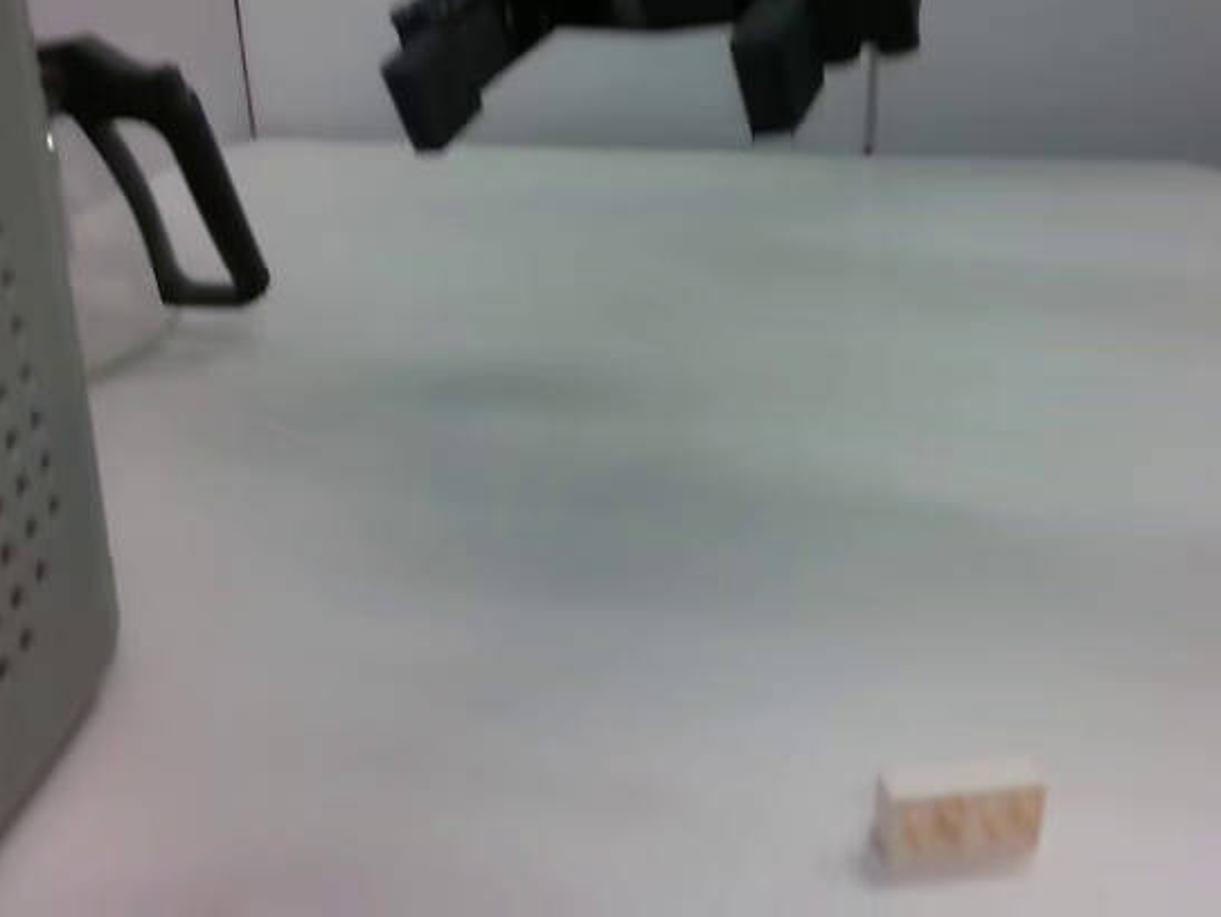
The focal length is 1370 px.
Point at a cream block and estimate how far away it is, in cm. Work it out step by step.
Location: (960, 818)
Opposite edges: (877, 820), (1043, 805)
Size in pixels = √((1043 - 877)² + (820 - 805)²) = 167 px
Real size ≈ 3.2 cm
Depth = focal length · real size / size in pixels = 1370 · 3.2 / 167 = 26.3 cm
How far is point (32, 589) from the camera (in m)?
0.281
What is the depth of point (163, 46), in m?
0.784
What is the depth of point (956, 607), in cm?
35.4
